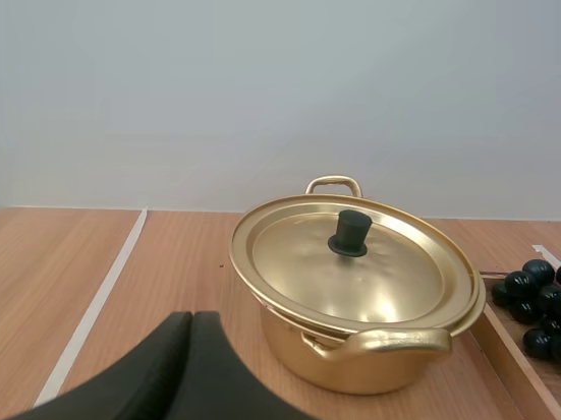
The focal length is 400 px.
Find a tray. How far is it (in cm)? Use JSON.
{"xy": [530, 378], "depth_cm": 24.9}
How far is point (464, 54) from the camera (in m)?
0.390
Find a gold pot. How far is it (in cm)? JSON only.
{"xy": [368, 304], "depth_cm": 23.8}
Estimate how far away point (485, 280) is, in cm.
34.3
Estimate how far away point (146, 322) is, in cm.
32.8
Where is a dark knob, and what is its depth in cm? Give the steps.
Pixel: (353, 224)
Endpoints: (345, 256), (353, 211)
Apparent span = sqrt((353 - 345)^2 + (256 - 211)^2) = 46 px
Real span ≈ 3.2 cm
Depth = focal length * real span / apparent span = 400 * 3.2 / 46 = 27.8 cm
